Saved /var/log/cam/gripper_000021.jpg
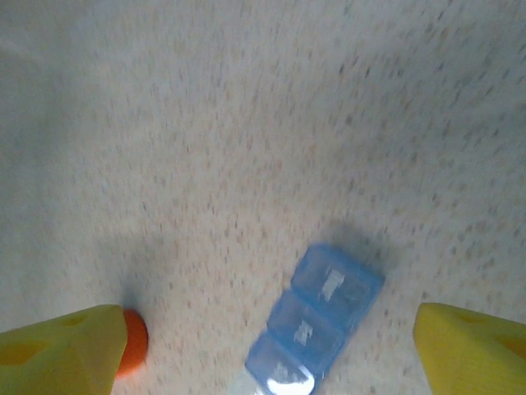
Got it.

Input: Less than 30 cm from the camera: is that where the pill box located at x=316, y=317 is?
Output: Yes.
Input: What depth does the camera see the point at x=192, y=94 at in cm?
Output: 26 cm.
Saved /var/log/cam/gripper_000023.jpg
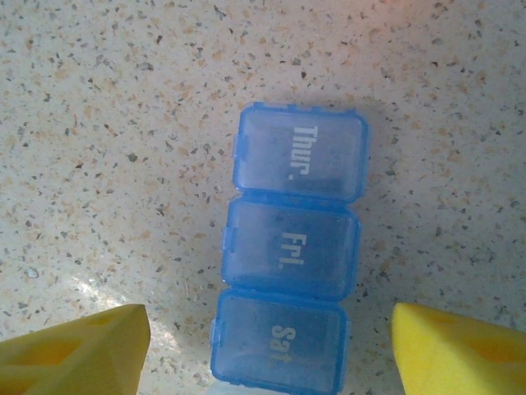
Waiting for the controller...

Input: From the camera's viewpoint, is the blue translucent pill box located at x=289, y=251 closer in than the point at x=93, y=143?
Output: Yes.
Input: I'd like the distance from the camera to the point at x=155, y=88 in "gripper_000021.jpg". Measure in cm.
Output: 29 cm.
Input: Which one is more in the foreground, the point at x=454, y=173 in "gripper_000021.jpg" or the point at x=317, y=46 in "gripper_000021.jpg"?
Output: The point at x=454, y=173 in "gripper_000021.jpg".
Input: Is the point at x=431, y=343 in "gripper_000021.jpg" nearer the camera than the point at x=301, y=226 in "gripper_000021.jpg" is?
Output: Yes.
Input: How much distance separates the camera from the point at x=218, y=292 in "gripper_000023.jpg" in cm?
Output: 12 cm.
